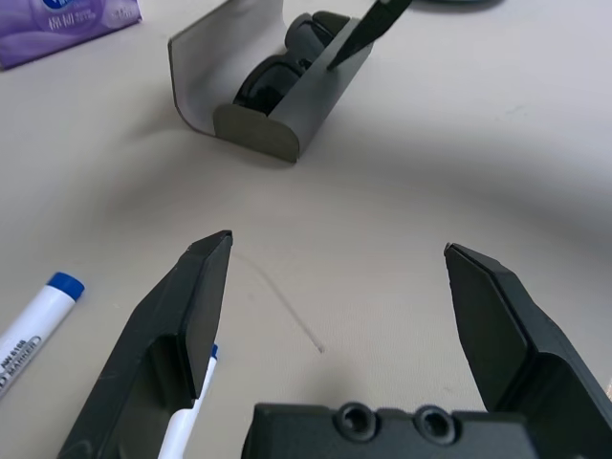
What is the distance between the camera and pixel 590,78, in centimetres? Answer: ~32 cm
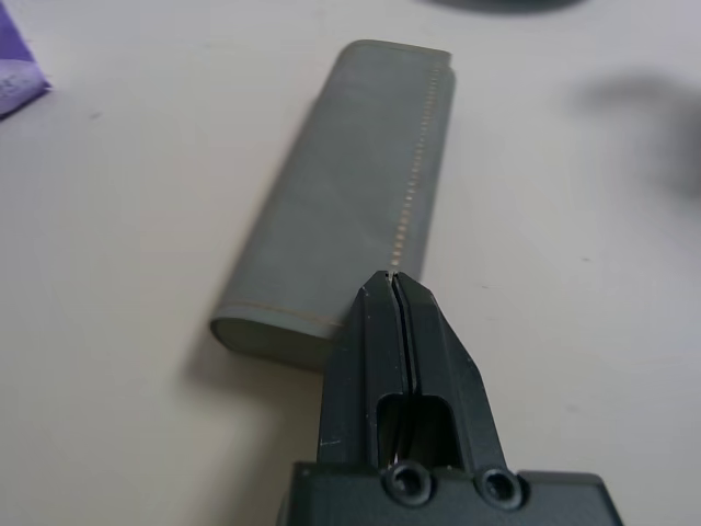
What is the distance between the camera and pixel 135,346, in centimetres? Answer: ~14 cm
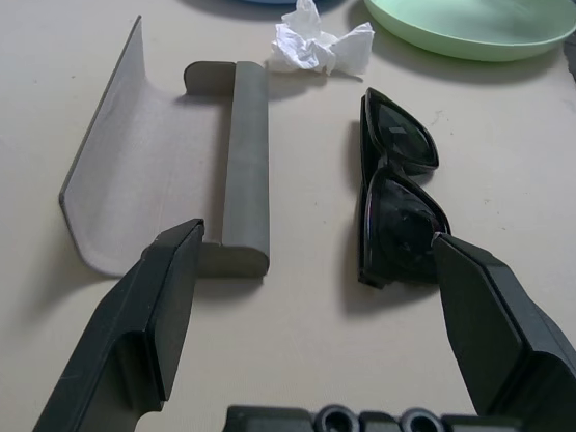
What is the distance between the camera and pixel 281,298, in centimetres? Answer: ~20 cm
